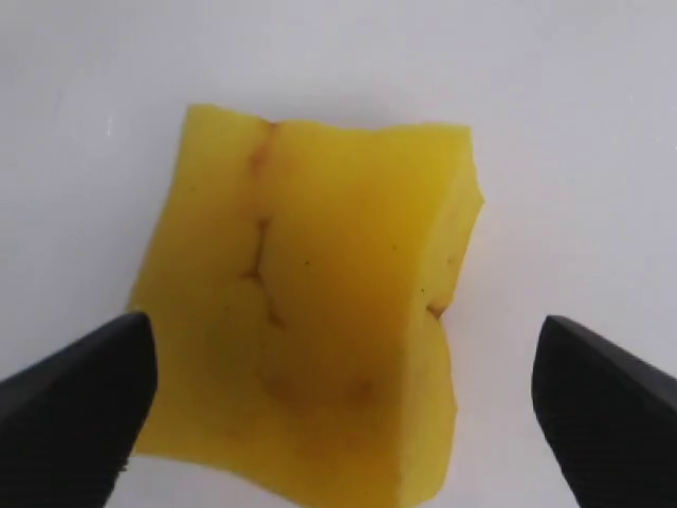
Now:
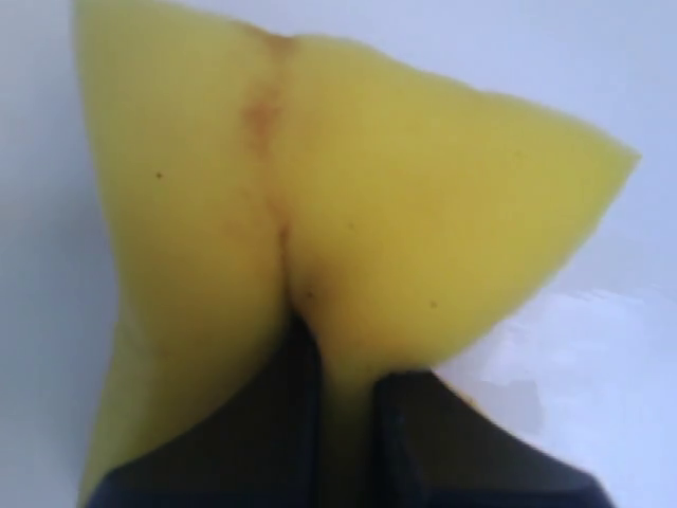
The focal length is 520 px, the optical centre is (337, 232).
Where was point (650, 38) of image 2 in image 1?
out of view
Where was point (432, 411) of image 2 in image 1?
on the gripper
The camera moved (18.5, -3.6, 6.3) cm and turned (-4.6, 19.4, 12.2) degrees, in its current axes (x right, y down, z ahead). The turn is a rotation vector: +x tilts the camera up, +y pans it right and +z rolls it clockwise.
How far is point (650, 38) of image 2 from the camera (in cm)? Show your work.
Same point in image 1: out of view, so can't triangulate
Depth ≈ 15.6 cm
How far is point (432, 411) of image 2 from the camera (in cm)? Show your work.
Same point in image 1: it moves with the camera, so can't triangulate
Depth ≈ 8.0 cm
